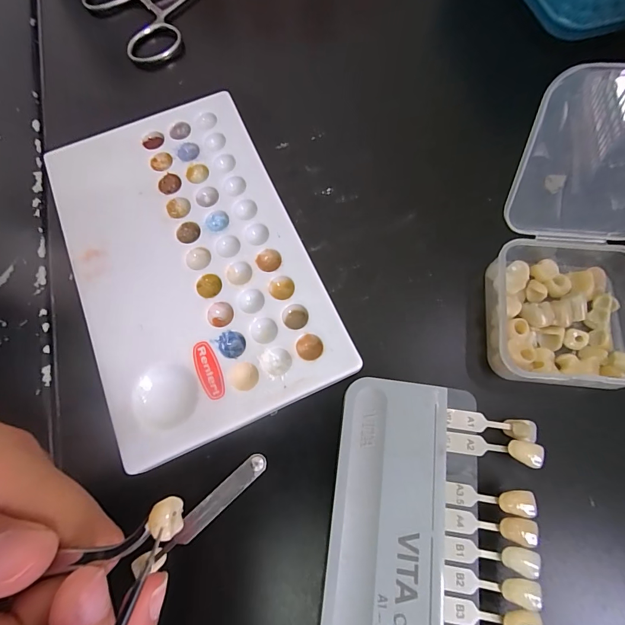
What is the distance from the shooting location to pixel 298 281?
0.146 metres

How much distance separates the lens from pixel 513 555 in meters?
0.115

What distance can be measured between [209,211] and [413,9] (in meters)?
0.252

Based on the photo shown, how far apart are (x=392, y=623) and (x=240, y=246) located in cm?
14.3

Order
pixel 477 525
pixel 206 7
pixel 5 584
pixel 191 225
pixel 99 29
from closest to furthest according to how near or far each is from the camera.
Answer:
pixel 5 584 → pixel 477 525 → pixel 191 225 → pixel 206 7 → pixel 99 29

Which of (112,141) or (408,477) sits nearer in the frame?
(408,477)

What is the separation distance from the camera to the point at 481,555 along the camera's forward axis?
0.387ft

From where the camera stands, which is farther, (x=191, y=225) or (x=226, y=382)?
(x=191, y=225)

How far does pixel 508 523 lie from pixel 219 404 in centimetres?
10.7

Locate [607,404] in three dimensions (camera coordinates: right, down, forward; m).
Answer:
(0.327, 0.102, 0.395)

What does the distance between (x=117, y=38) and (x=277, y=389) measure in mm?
298

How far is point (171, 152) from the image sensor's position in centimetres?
16.7

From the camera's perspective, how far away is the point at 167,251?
15.2 cm

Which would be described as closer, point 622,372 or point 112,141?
point 622,372

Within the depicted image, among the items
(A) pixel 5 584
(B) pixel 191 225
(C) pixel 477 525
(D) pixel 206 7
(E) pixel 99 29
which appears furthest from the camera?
(E) pixel 99 29

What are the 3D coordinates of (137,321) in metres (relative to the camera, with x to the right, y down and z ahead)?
(-0.070, 0.004, 0.142)

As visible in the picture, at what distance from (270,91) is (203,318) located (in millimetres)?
262

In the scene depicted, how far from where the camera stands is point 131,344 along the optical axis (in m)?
0.139

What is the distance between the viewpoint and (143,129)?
0.172 m

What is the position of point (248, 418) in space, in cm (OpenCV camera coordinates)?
(-2.4, 3.9, 13.0)

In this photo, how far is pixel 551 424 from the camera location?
417mm

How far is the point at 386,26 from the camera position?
0.278 metres

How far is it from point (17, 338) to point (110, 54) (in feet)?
0.818
